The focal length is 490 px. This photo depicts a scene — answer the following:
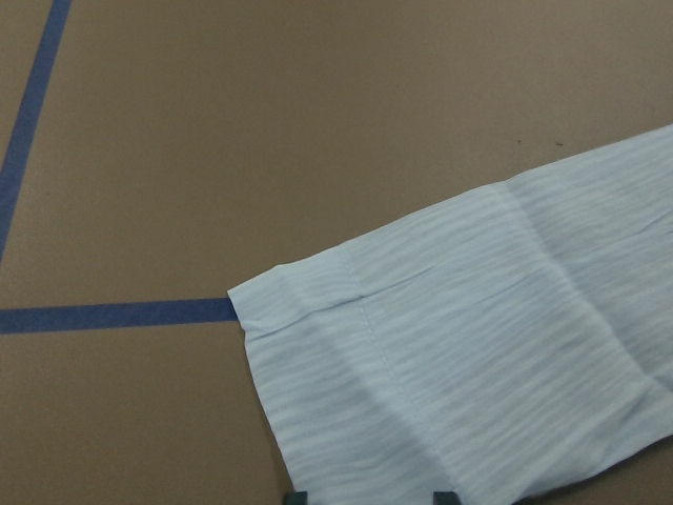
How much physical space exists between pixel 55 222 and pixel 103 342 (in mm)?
60

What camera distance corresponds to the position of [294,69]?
0.850 feet

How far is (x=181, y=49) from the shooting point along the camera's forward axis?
0.260 metres

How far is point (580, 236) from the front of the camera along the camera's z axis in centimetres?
22.0

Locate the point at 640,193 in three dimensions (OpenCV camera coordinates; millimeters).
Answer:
(147, -30, 235)

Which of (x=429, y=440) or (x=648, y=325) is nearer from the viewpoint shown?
(x=429, y=440)

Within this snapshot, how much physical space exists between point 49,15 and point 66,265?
0.530 ft

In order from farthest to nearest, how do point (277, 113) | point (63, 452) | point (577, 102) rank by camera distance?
point (577, 102), point (277, 113), point (63, 452)

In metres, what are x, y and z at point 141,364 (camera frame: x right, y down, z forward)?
(-0.071, 0.040, 0.178)

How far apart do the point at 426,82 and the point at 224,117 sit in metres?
0.108

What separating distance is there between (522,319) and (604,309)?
0.036 metres

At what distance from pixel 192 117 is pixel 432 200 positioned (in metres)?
0.122

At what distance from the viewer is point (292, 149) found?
23.2cm

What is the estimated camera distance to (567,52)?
0.934 ft

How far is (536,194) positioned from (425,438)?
0.127 metres

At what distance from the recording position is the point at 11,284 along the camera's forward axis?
0.619 ft

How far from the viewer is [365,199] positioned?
0.221 metres

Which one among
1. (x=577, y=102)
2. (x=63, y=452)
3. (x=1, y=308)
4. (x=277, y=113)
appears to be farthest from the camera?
(x=577, y=102)

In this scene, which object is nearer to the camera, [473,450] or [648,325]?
[473,450]

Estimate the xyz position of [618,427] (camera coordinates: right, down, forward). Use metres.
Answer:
(0.103, 0.063, 0.178)

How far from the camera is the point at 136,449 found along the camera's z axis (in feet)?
0.537

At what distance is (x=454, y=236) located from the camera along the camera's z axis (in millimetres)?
215

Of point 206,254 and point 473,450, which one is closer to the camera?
point 473,450
